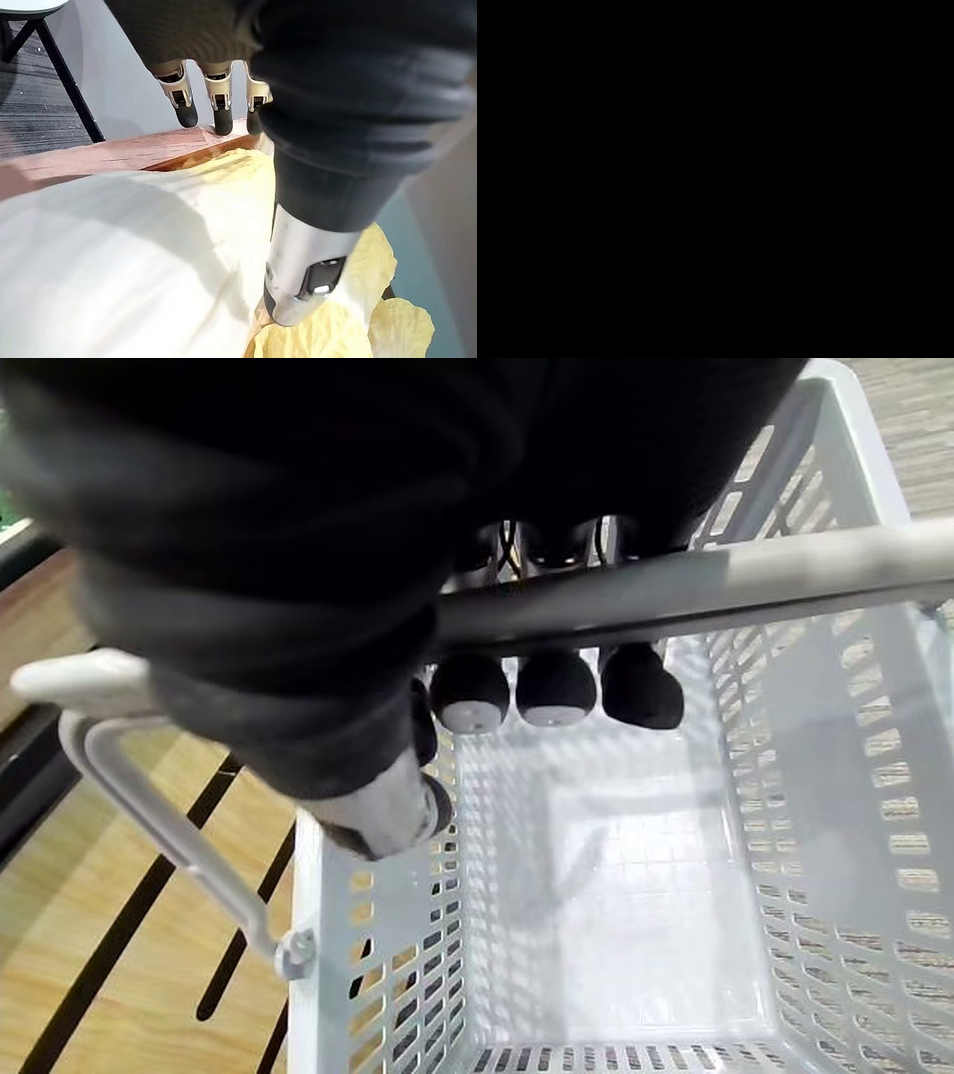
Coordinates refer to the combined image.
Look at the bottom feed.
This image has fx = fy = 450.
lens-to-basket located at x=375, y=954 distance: 216mm.
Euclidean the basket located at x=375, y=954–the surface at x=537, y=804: 175mm.
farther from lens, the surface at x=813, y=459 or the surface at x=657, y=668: The surface at x=813, y=459.
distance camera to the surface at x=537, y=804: 351mm.
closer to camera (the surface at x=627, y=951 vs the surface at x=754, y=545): The surface at x=754, y=545.
